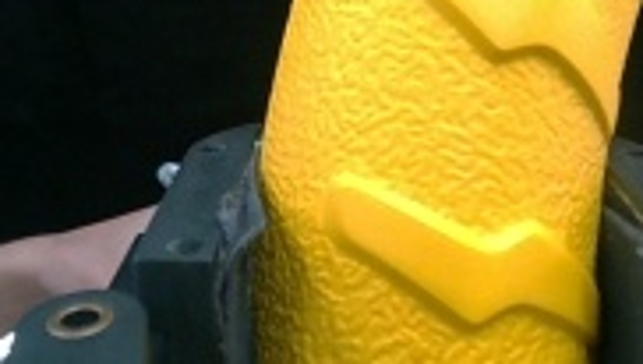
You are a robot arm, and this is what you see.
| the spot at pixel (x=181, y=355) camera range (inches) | 3.0 |
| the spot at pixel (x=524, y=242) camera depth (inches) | 3.0 |
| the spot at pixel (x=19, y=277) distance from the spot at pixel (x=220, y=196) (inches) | 15.9 |
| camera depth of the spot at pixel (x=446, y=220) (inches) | 3.0 |
